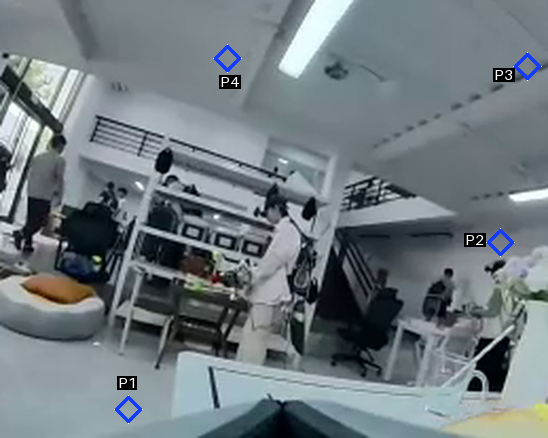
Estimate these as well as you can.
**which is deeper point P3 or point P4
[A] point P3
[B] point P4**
[B]

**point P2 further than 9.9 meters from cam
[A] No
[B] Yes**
[A]

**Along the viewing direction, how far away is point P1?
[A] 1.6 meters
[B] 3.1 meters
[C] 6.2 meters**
[A]

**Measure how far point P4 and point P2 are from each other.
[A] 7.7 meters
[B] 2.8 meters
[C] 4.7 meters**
[C]

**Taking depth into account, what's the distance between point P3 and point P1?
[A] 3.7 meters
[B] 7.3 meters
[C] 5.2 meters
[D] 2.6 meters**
[A]

